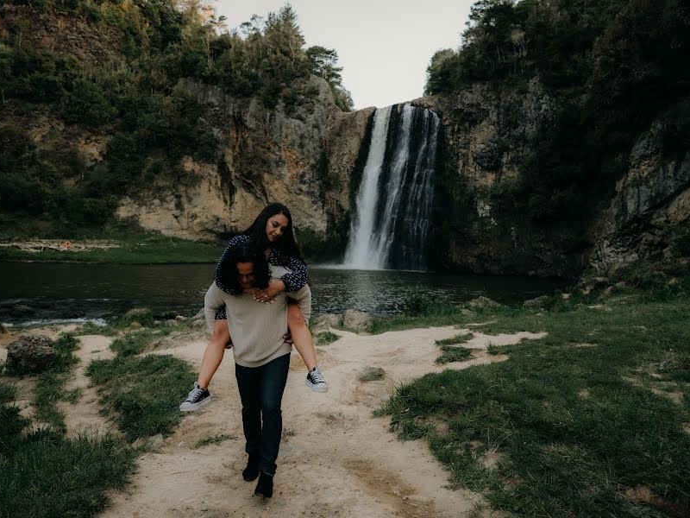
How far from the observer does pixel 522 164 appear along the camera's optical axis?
93.9ft

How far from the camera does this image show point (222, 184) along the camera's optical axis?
40.4 meters

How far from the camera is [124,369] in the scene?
7.14 metres

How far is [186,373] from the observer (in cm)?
656

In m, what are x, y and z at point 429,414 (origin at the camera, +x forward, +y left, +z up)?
(4.72, -0.99, -1.82)

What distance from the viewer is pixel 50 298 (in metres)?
16.4

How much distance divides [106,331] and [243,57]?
3872 cm

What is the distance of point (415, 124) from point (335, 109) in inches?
408

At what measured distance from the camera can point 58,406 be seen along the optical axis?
600 centimetres

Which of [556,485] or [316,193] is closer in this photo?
[556,485]

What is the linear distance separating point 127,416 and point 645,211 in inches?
841

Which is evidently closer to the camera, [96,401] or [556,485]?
[556,485]

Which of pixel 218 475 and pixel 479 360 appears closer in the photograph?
pixel 218 475

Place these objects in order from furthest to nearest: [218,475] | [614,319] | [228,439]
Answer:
1. [614,319]
2. [228,439]
3. [218,475]

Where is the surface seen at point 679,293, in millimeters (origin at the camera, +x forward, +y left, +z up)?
(11196, -9289, -945)

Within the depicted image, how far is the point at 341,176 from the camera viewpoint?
127 feet

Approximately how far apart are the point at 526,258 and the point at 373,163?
15.4 meters

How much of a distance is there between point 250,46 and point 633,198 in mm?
39380

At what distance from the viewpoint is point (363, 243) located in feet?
114

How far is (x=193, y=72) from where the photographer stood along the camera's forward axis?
139 feet

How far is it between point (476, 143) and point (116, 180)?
1248 inches

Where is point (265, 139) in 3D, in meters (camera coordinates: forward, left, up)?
(38.71, 7.60, 11.40)

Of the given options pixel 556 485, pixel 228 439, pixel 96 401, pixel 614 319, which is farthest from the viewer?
pixel 614 319
